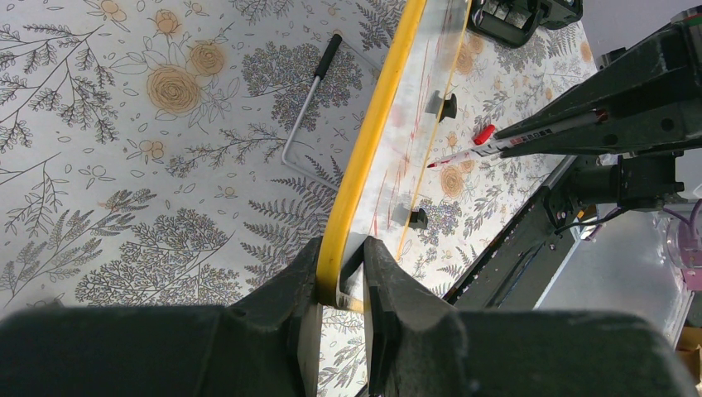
Could you work out how far sideways the hand must move to line up with the black handle at 334,41?
Answer: Left 0.017 metres
The black handle at 334,41 — how far ahead of the fingertips along the approach axis?
a: 0.196 metres
b: 0.136 metres
c: 0.094 metres
d: 0.281 metres
Answer: d: 0.281 metres
